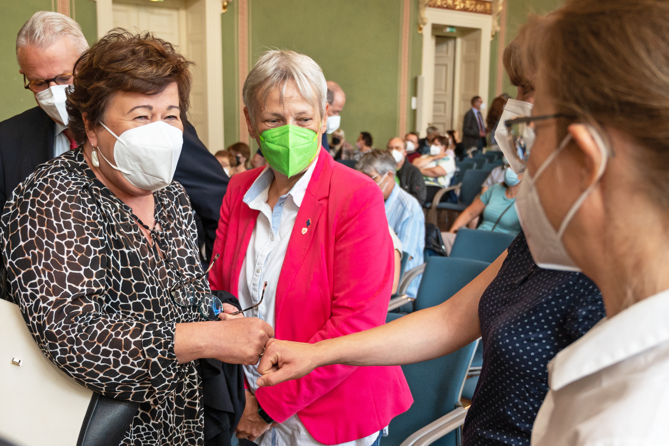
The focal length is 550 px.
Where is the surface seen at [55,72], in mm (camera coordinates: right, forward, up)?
(-954, 1878, 513)

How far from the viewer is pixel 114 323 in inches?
44.7

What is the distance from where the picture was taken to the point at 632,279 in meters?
0.59

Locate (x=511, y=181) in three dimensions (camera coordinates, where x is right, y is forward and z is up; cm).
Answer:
(128, 397, 30)

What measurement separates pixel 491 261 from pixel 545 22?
7.95ft

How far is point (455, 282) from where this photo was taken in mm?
2465

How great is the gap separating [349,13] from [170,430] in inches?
358

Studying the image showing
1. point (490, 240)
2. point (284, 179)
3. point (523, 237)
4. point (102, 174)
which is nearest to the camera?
point (523, 237)

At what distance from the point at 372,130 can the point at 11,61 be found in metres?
5.82

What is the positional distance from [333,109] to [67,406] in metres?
2.96

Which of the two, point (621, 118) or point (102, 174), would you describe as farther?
point (102, 174)

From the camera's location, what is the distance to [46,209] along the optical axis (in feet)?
3.71

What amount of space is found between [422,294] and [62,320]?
5.72ft

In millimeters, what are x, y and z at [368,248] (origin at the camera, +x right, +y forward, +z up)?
(85, 1370, -63)

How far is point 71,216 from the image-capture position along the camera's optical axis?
3.76 ft

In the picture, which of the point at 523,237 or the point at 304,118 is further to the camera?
the point at 304,118

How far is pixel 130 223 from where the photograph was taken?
4.24ft

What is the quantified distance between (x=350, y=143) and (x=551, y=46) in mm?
9363

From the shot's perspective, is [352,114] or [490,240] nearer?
[490,240]

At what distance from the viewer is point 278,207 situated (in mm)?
1539

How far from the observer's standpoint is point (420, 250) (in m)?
3.68

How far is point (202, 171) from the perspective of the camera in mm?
1915

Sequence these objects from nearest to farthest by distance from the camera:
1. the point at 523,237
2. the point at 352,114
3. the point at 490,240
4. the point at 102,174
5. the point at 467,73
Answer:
the point at 523,237, the point at 102,174, the point at 490,240, the point at 352,114, the point at 467,73
